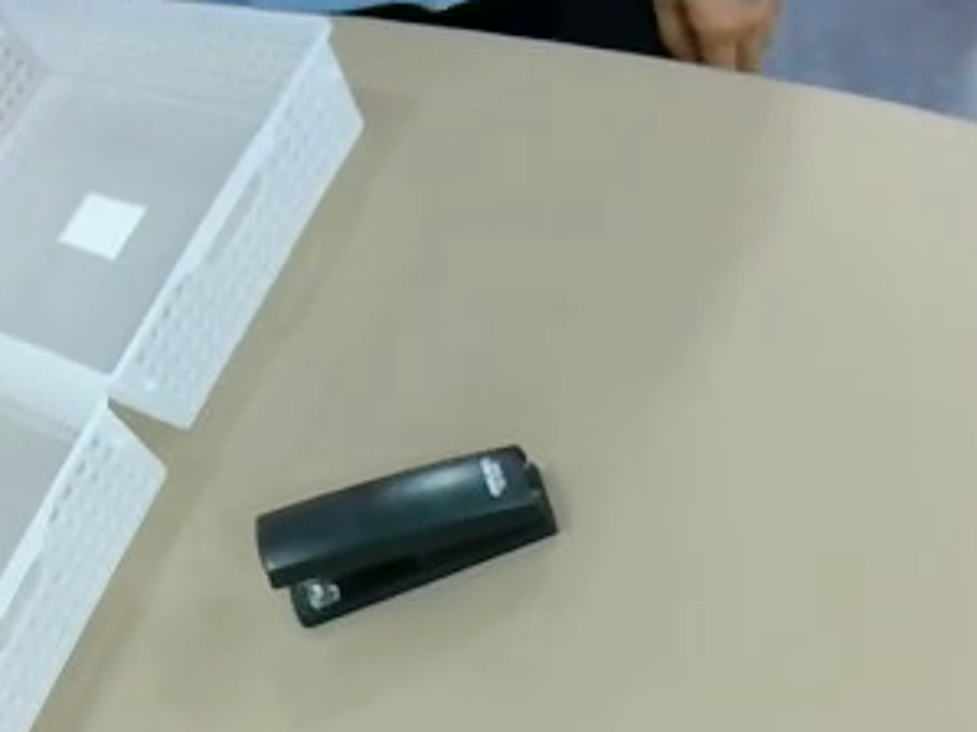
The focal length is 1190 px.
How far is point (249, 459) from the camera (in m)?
0.559
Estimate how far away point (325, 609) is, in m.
0.502
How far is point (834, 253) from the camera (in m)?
0.489
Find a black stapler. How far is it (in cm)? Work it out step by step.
Pixel: (403, 534)
Edge pixels: (270, 577), (544, 480)
Size in pixels = sqrt((544 - 270)^2 + (577 - 480)^2) = 291 px
Real size ≈ 11.5 cm
Distance = focal length * real size / size in pixels = 1190 * 11.5 / 291 = 47.0 cm
